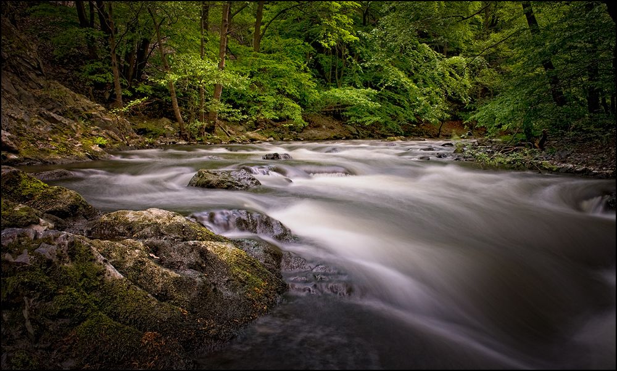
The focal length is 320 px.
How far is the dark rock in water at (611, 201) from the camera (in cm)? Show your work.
Edges: (613, 190), (613, 211)
Real size ≈ 27.9 cm
Size in pixels = 211 − 190 = 21 px
Distance from the camera = focal length × real size / size in pixels = 320 × 27.9 / 21 = 425.1 cm
